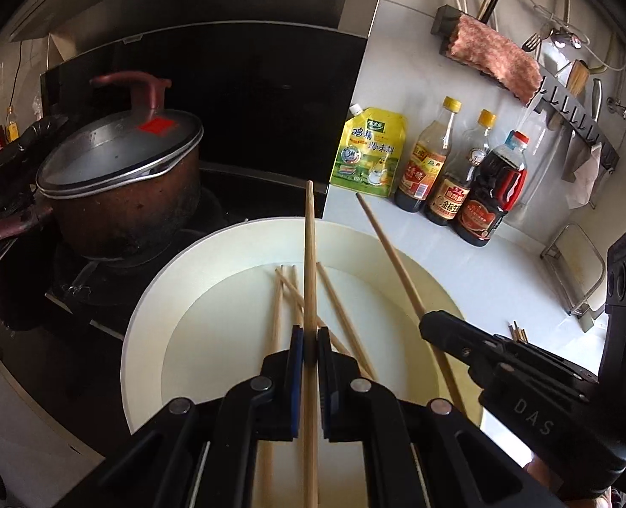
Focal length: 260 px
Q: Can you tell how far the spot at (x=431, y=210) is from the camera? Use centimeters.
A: Roughly 48.9 centimeters from the viewpoint.
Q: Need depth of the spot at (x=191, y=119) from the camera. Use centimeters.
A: It's about 22.8 centimeters away.
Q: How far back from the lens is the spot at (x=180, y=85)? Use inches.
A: Its depth is about 14.2 inches.
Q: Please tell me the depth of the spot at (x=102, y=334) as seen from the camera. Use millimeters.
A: Looks like 199 millimeters.
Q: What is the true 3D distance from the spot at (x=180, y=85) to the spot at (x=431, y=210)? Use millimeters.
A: Just about 547 millimeters.
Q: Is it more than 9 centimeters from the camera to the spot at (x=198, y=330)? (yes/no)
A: yes
